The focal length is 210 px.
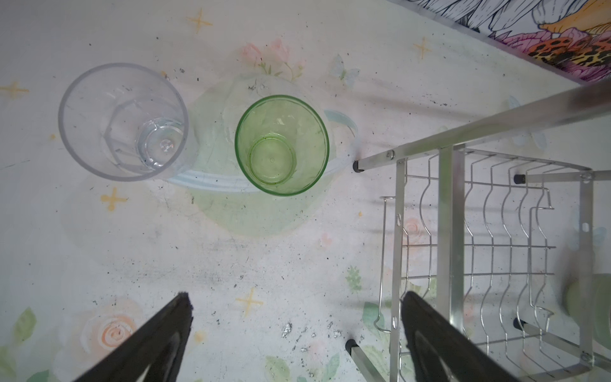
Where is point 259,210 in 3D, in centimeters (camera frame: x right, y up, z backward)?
(-4.8, -3.1, -26.8)

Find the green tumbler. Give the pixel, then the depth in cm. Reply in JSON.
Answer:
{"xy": [281, 145], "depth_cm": 27.5}

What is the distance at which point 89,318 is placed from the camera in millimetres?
222

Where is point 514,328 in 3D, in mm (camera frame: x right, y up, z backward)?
(362, -225, -359)

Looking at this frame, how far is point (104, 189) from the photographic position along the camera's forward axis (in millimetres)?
230

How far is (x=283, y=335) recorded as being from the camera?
0.27 m

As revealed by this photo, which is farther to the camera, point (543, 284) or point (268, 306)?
point (543, 284)

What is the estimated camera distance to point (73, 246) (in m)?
0.22

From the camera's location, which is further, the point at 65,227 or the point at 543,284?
the point at 543,284

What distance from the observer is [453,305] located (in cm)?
14.6

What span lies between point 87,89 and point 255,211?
7.02 inches

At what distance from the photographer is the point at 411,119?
329 millimetres

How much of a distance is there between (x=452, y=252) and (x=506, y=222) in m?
0.33

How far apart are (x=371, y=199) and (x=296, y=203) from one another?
0.11 metres

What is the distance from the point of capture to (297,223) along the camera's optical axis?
0.913ft

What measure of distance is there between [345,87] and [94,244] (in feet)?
1.14

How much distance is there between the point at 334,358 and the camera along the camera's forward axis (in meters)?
0.28

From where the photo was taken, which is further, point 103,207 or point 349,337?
point 349,337
